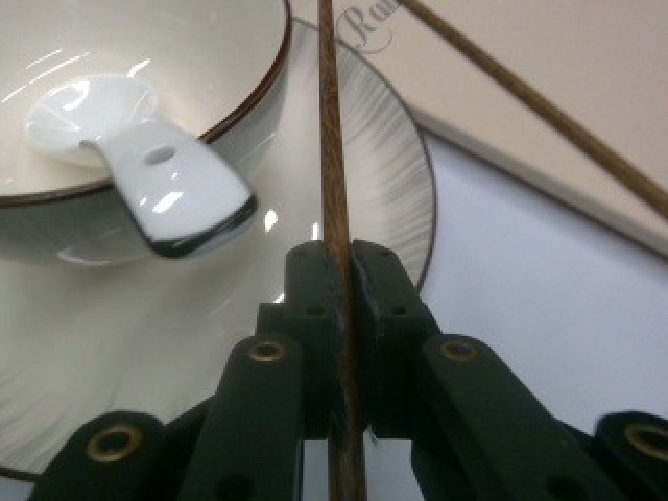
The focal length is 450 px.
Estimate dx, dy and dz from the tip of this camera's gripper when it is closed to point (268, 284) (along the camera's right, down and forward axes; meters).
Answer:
(-0.023, 0.005, 0.039)

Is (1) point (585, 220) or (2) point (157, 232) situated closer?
(2) point (157, 232)

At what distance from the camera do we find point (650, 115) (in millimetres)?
231

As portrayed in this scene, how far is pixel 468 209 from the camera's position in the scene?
188 mm

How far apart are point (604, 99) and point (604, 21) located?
0.216 ft

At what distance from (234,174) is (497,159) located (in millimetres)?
153

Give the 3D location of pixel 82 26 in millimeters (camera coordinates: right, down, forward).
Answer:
(-82, -74, 140)

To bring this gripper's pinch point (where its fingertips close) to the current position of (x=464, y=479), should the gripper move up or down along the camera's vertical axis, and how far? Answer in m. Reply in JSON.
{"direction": "down", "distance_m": 0.023}

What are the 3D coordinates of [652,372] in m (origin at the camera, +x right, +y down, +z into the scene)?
(0.109, 0.042, 0.165)

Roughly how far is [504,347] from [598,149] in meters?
0.112

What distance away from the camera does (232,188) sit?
0.067 m

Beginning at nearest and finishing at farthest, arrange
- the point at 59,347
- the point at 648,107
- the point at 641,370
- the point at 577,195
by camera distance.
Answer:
the point at 59,347, the point at 641,370, the point at 577,195, the point at 648,107

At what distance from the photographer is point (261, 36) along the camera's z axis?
127 mm

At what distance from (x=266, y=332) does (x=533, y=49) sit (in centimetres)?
23.5

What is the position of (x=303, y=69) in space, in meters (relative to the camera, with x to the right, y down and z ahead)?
(-0.013, -0.074, 0.185)

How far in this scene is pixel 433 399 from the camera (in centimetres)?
6.7

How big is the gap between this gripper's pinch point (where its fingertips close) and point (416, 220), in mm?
46

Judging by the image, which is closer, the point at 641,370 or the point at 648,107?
the point at 641,370

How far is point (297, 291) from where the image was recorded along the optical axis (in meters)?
0.085

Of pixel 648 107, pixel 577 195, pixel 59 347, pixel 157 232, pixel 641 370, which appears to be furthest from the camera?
pixel 648 107

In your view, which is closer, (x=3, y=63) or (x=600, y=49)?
(x=3, y=63)

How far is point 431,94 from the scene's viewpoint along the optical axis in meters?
0.215

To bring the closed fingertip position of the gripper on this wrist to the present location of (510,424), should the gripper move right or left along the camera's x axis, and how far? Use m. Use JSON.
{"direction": "right", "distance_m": 0.021}

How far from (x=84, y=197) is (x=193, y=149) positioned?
25 millimetres

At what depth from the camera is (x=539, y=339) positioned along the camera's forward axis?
16.4 centimetres

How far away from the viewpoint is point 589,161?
0.209 m

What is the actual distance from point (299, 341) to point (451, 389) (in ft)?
0.085
